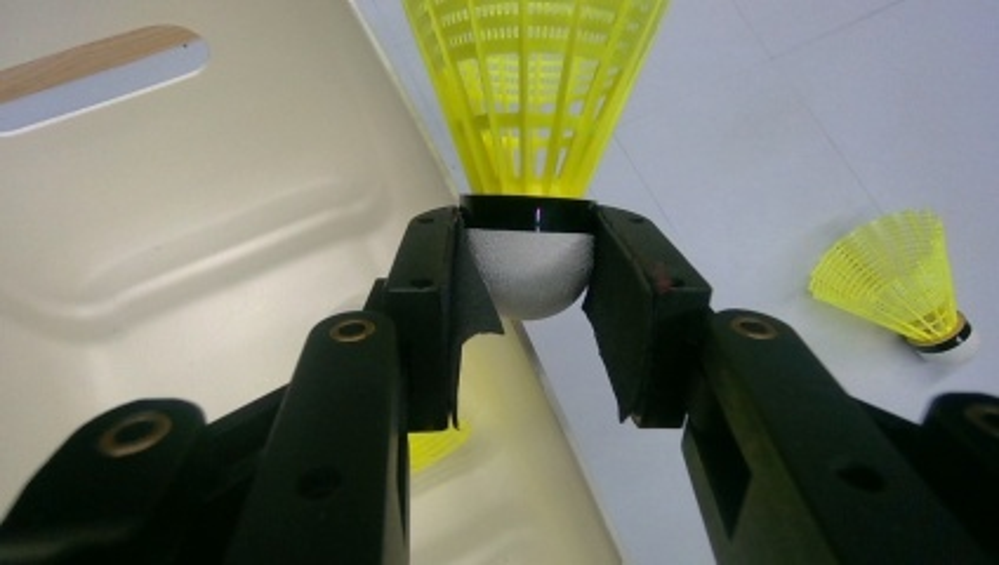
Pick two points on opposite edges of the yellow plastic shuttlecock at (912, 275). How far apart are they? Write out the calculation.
Physical size ≈ 5.6 cm
Edge pixels: (885, 327), (941, 223)
Size in pixels = √((941 − 885)² + (327 − 223)²) = 118 px
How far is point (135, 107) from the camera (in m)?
0.189
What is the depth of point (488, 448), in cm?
24.9
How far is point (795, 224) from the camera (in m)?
0.293
